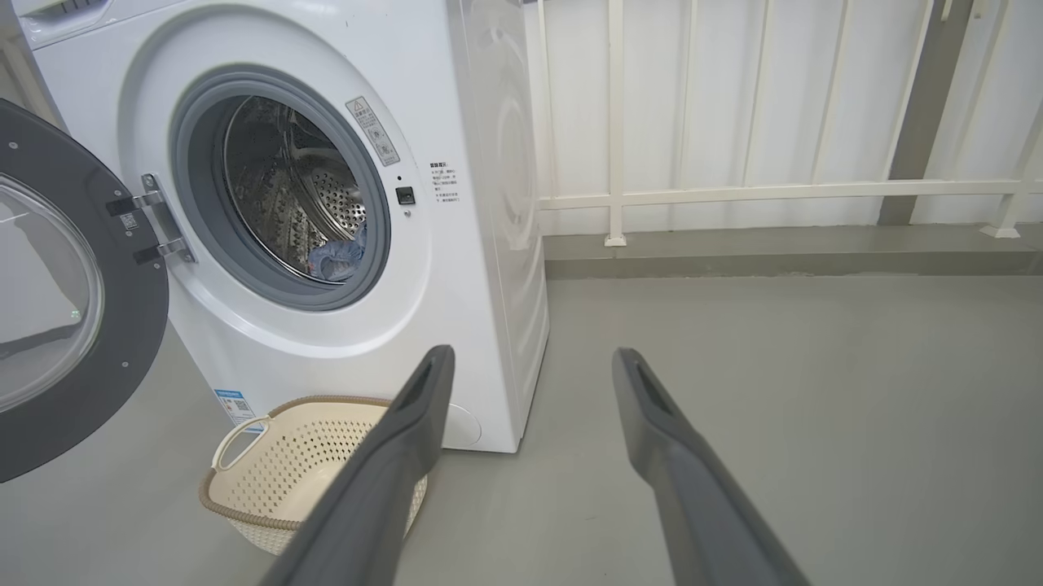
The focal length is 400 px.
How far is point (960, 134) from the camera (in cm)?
104.7
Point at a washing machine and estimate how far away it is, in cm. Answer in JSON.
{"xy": [280, 198], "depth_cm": 72.7}
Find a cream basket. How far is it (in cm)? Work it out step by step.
Pixel: (262, 491)
Edges: (231, 523), (326, 395)
Size in the image = sqrt((326 - 231)^2 + (523 - 395)^2) = 159 px
True size ≈ 22.9 cm
Depth = focal length * true size / size in the image = 400 * 22.9 / 159 = 57.6 cm
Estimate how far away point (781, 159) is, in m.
1.151
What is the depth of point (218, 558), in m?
0.558
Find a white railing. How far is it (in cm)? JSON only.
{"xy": [747, 194], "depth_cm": 117.4}
